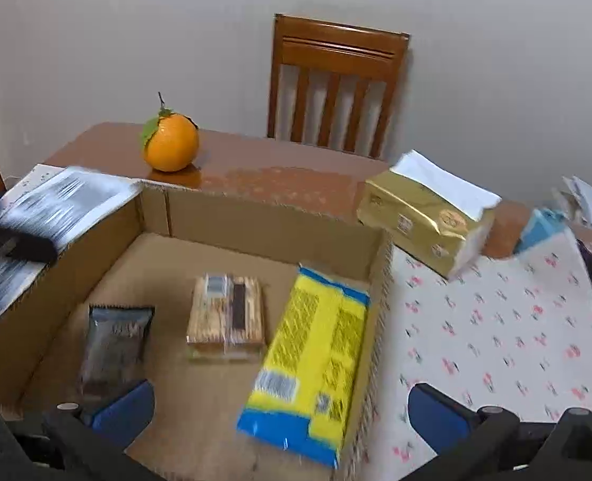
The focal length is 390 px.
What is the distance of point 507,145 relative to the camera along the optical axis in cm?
111.2

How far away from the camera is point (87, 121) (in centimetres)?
143.1

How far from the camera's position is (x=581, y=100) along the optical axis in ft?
3.07

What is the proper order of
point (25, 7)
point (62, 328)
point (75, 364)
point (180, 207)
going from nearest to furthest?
point (75, 364)
point (62, 328)
point (180, 207)
point (25, 7)

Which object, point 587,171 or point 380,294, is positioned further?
point 587,171

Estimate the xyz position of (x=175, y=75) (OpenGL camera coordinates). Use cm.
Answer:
(-40.7, 58.4, -124.3)

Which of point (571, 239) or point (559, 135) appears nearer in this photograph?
point (571, 239)

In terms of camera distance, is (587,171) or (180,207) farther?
(587,171)

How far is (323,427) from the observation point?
9.05 inches

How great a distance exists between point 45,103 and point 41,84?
97 millimetres

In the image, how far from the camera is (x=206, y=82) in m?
1.24

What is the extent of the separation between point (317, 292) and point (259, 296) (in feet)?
0.16

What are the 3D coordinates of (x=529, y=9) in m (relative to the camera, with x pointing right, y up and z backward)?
(0.662, 0.686, -0.843)

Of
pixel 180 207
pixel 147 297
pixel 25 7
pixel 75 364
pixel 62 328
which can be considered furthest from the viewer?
pixel 25 7

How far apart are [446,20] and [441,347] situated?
100.3 centimetres

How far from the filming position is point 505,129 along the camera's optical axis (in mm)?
1084

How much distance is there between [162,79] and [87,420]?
1393mm

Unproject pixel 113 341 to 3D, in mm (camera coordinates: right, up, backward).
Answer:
(-136, -72, -265)

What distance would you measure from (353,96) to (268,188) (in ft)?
2.47

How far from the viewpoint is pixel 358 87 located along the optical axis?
109.3cm

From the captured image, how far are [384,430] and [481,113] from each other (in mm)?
1101

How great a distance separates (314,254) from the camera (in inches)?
14.48

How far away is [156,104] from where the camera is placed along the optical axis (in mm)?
1324
